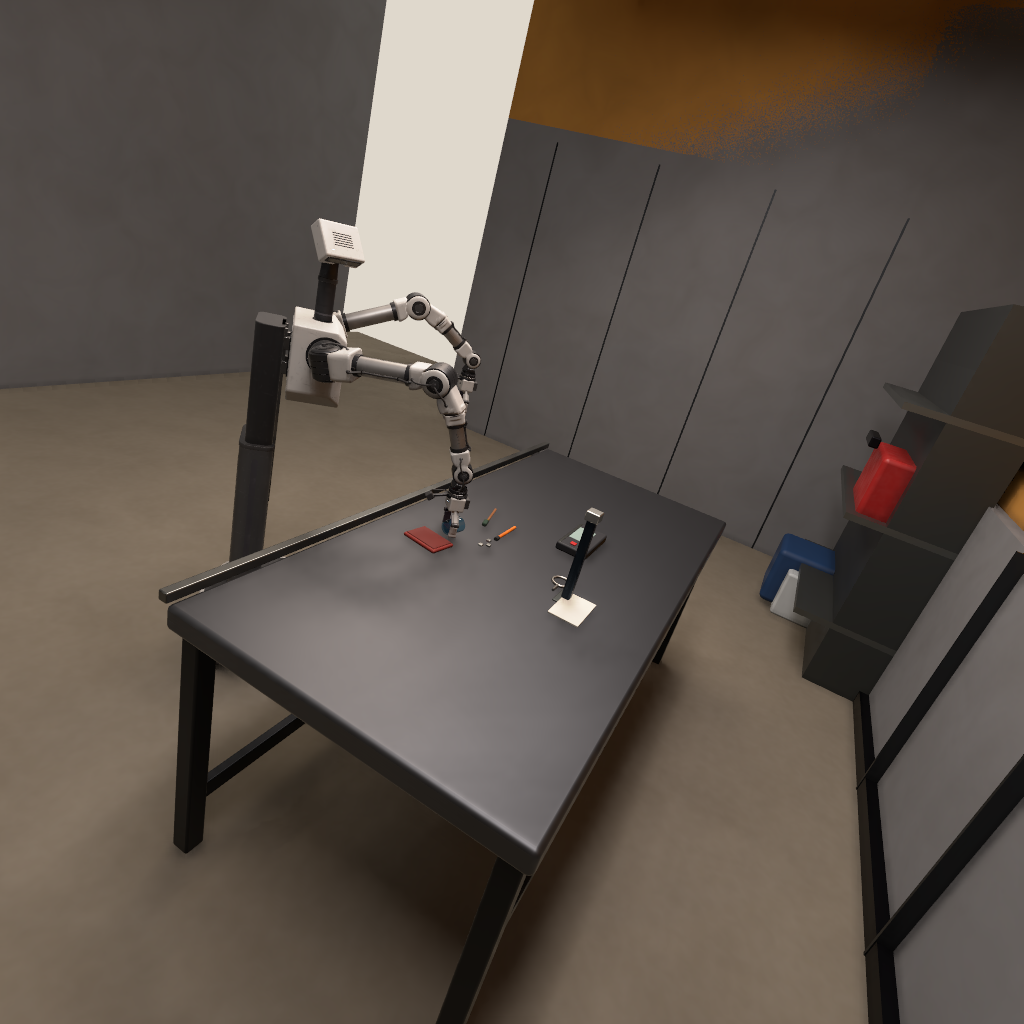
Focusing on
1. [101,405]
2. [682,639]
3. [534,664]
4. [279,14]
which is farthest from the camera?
[279,14]

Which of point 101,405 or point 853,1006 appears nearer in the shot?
point 853,1006

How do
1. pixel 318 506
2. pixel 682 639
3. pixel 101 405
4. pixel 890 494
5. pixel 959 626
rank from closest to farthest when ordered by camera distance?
pixel 959 626 < pixel 890 494 < pixel 682 639 < pixel 318 506 < pixel 101 405

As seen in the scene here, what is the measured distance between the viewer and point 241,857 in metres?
1.78

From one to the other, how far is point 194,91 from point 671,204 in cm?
368.0

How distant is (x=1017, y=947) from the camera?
1445 millimetres

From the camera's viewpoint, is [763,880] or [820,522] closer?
[763,880]

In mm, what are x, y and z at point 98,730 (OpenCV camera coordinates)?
(-1384, 731, 2029)

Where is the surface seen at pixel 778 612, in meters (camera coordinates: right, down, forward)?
(1.795, 0.677, 4.084)

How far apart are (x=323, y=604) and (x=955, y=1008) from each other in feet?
6.32

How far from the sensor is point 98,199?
4.24 m

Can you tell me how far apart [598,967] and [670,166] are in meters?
5.04

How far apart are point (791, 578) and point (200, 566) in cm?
352.0

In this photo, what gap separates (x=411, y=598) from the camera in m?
1.68

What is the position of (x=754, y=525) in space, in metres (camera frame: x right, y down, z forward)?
(2.031, 0.113, 5.079)

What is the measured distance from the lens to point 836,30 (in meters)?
4.03

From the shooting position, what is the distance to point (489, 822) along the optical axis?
1111 mm

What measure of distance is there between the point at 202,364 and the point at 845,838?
5.77 metres

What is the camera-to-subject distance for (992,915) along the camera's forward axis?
62.19 inches

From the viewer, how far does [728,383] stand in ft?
16.04

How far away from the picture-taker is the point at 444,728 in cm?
128.2

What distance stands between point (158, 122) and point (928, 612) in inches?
229.90

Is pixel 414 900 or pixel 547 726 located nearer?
pixel 547 726
